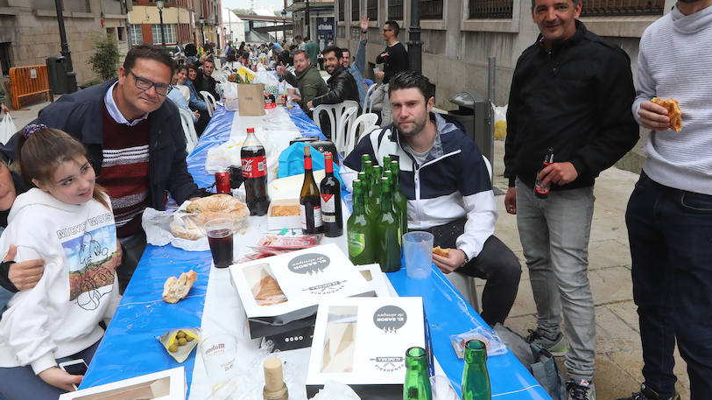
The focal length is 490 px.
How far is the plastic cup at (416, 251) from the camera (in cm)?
196.3
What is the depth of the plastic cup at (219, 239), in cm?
212.1
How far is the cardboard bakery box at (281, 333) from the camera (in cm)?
156.4
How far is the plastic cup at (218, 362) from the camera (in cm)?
150.2
